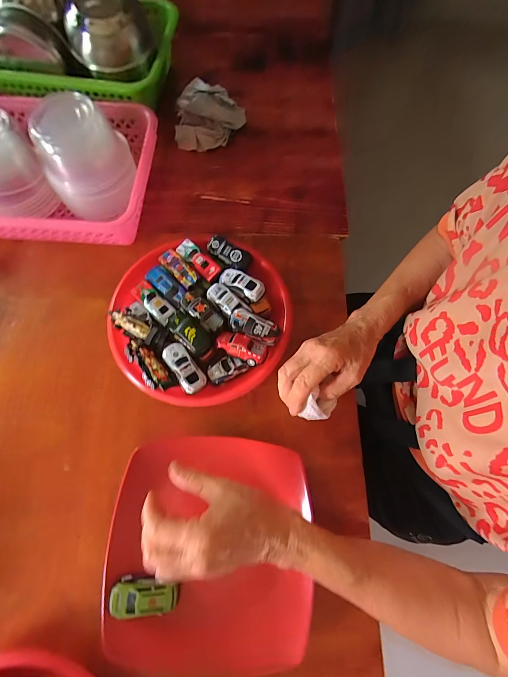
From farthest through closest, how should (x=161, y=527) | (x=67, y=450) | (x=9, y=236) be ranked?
(x=9, y=236) > (x=67, y=450) > (x=161, y=527)

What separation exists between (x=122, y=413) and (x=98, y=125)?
0.36m

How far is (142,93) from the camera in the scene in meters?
0.46

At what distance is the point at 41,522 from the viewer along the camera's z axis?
0.34 metres

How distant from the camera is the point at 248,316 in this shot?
367mm

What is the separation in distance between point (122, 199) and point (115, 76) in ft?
0.60

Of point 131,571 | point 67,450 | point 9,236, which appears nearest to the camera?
point 131,571

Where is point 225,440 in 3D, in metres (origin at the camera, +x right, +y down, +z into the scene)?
(-0.032, 0.117, 0.351)

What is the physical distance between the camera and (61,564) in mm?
326

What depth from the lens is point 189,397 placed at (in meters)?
0.36

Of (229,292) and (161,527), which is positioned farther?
(229,292)

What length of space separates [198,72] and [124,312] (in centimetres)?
49.6

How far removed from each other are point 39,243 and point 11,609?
435 mm

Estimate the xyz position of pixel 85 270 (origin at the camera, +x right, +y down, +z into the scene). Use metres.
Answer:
(-0.239, -0.096, 0.435)

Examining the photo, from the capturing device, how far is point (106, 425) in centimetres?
37.5

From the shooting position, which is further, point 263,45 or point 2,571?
point 263,45

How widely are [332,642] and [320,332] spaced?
335mm

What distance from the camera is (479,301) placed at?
0.25m

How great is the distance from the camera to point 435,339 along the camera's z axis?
30.0 centimetres

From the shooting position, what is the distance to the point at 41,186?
1.419 ft

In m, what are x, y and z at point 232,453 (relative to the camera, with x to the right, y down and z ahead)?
(-0.024, 0.129, 0.345)

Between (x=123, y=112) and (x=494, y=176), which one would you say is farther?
(x=123, y=112)

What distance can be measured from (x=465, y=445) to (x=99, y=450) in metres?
0.38
